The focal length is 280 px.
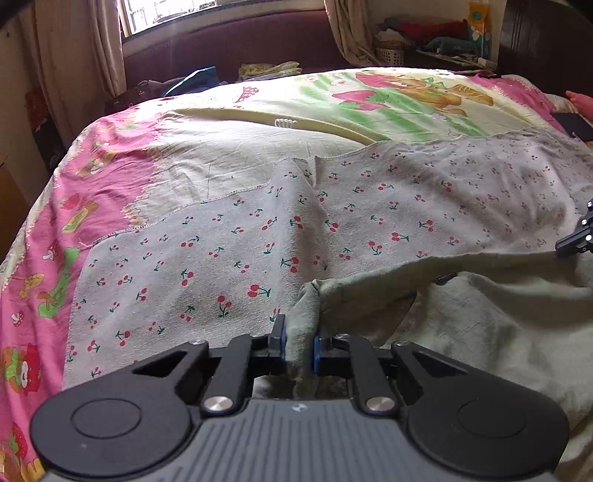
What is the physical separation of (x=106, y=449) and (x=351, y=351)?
81mm

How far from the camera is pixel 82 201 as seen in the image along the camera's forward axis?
35.1 centimetres

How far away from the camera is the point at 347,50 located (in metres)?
1.427

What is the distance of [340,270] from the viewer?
0.216 m

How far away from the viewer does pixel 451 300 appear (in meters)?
0.184

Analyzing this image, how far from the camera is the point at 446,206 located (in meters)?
0.263

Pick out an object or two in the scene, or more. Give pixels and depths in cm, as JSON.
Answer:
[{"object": "cherry-print sheet", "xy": [222, 252], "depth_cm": 22.6}, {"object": "bed", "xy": [111, 178], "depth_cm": 38.0}, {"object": "pants", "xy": [482, 326], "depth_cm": 17.2}, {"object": "cartoon bedsheet", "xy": [389, 108], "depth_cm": 45.5}]

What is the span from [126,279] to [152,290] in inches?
1.59

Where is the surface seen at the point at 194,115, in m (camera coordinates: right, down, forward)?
(-0.233, -0.318, 0.528)

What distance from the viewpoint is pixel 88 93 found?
111.3cm

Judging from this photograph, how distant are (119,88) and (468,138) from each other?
5.869ft

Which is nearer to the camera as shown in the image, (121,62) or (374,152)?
(374,152)

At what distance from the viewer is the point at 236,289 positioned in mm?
198

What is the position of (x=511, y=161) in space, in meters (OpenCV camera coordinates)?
(0.324, -0.147, 0.308)

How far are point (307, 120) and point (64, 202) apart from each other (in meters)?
0.467

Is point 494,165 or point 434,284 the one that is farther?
point 494,165

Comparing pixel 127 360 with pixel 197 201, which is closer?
pixel 127 360

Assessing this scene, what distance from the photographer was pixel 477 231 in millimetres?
237
